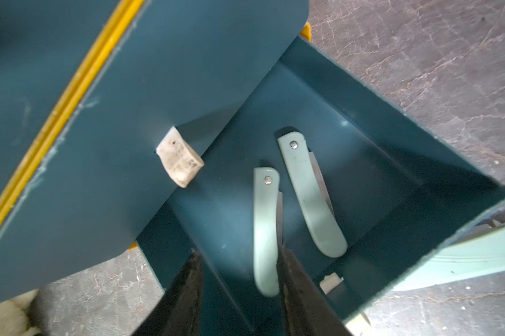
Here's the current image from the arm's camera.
Query: How much further along its pointing direction must the tool tip go to reach the level of the drawer at (383, 115)?
Result: 5.0 centimetres
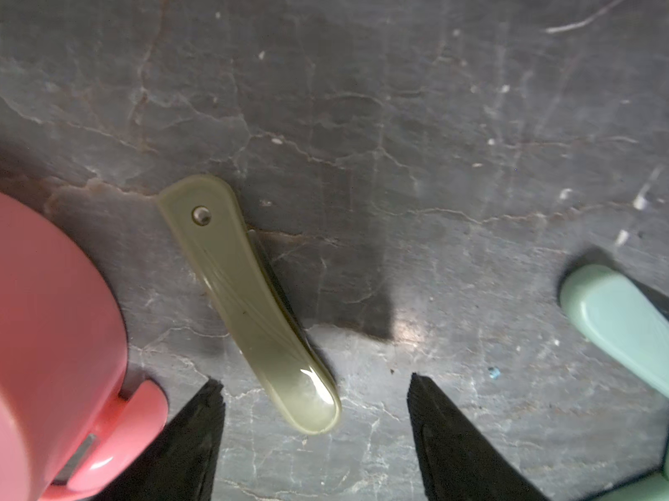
Query: How much further along its pointing direction must the tool tip go to reach the level of the olive knife at (248, 299)?
Result: 1.2 centimetres
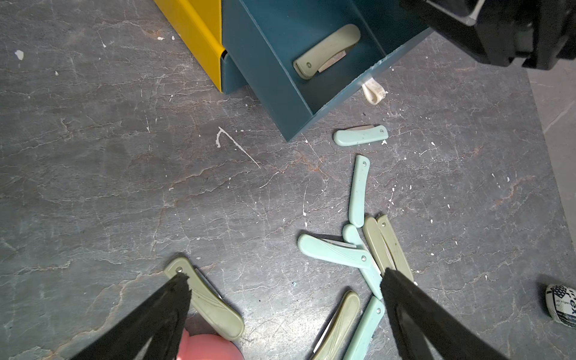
Query: How much further along its pointing direction must the tool tip go to reach the level of the lone olive knife?
Result: 6.2 centimetres
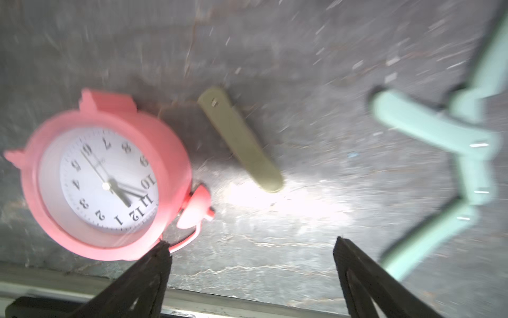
Query: How much further along its pointing direction must the tool tip go to reach the level of the olive fruit knife at (240, 143)?
Result: 7.7 centimetres
